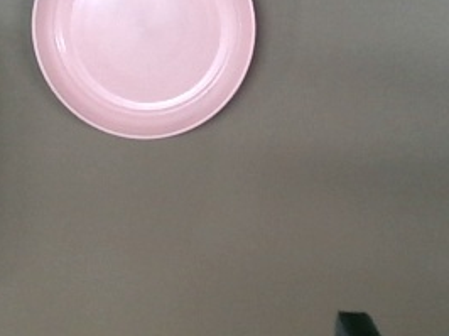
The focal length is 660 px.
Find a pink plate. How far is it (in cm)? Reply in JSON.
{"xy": [142, 9], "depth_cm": 59.6}
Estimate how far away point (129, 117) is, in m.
0.607
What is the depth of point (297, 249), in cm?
63.3
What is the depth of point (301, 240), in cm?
63.1
